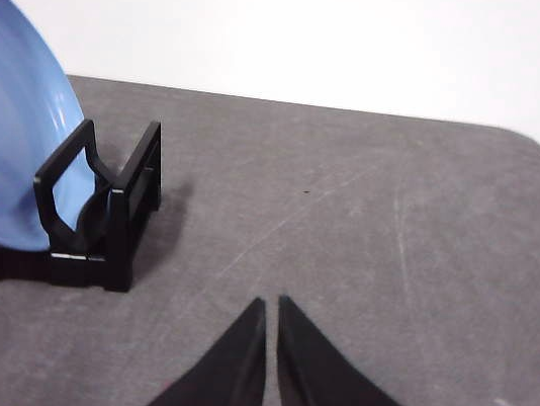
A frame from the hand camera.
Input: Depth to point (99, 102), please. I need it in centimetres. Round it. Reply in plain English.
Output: Point (99, 102) appears at a camera distance of 61cm.
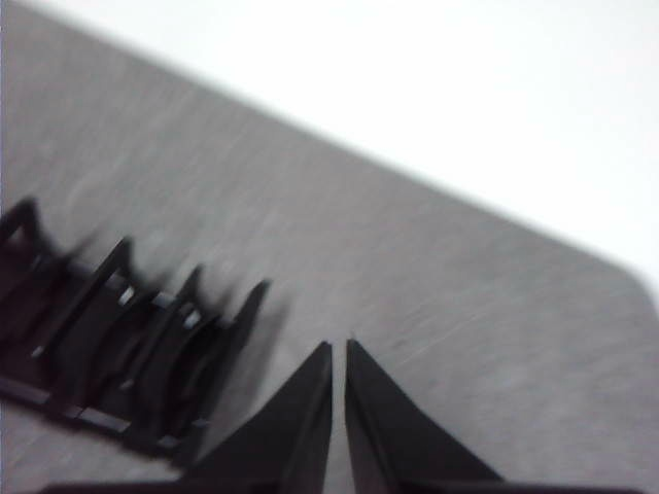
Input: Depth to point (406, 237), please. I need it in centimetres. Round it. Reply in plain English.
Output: Point (406, 237) appears at a camera distance of 57cm.
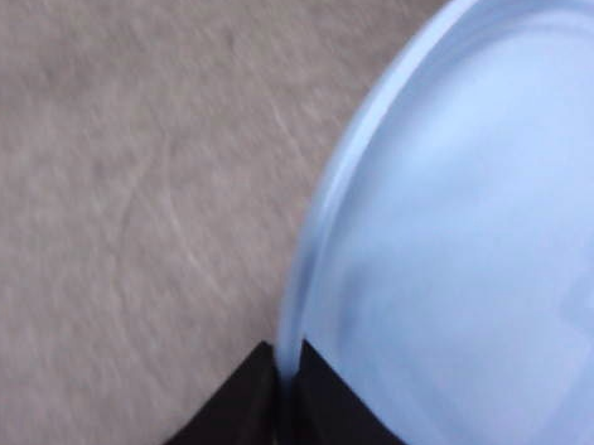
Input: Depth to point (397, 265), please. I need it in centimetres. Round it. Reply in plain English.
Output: Point (397, 265) appears at a camera distance of 14cm.
